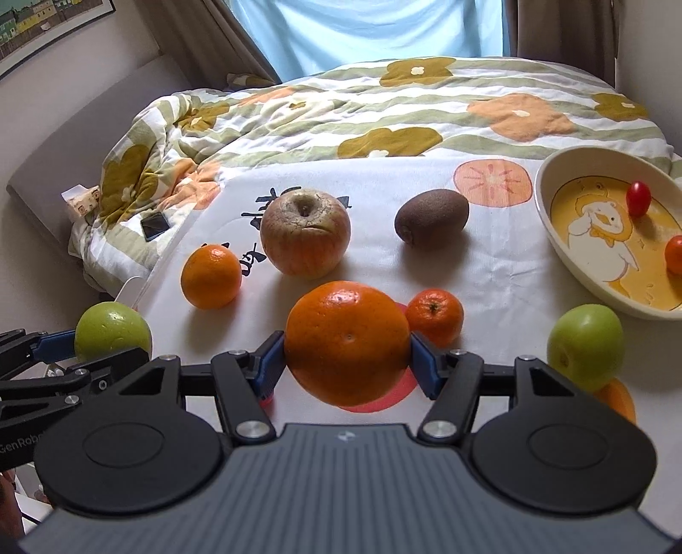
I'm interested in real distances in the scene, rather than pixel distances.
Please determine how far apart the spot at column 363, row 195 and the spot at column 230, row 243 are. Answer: 152 millimeters
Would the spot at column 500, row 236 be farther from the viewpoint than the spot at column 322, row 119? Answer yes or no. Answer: no
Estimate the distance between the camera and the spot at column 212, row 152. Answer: 996 millimeters
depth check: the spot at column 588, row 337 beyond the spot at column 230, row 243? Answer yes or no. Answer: no
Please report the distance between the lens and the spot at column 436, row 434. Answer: 56 millimeters
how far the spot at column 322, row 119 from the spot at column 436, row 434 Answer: 993 millimeters
